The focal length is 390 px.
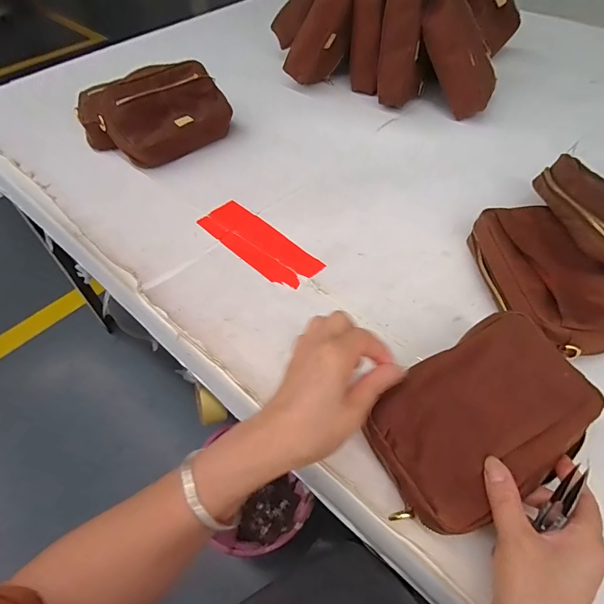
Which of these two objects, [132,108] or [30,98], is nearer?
[132,108]

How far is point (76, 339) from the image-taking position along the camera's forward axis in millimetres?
1374

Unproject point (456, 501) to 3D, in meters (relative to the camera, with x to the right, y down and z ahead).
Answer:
(0.117, 0.150, 0.290)

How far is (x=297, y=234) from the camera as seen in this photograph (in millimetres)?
544

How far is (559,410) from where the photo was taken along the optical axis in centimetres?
31.8

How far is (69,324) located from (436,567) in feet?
4.735

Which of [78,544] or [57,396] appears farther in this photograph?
[57,396]

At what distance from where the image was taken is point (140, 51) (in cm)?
118.5

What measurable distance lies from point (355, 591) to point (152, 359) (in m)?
1.195

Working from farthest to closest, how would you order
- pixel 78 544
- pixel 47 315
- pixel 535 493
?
pixel 47 315 → pixel 535 493 → pixel 78 544

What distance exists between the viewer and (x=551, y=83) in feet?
2.970

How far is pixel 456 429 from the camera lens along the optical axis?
31.5 cm

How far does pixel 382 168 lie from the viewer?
630 millimetres

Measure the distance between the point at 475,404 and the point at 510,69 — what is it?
0.956 m

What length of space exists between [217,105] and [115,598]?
0.685m

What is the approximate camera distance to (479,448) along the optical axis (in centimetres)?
31.0

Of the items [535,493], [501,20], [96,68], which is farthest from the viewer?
[96,68]

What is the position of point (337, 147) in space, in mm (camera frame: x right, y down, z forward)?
(60, -261, 651)

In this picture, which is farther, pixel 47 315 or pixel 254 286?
pixel 47 315

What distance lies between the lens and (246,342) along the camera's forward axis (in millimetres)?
428

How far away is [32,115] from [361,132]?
73.8 centimetres

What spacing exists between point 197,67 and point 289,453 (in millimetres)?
686

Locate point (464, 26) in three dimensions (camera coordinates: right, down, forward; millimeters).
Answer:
(269, -456, 641)
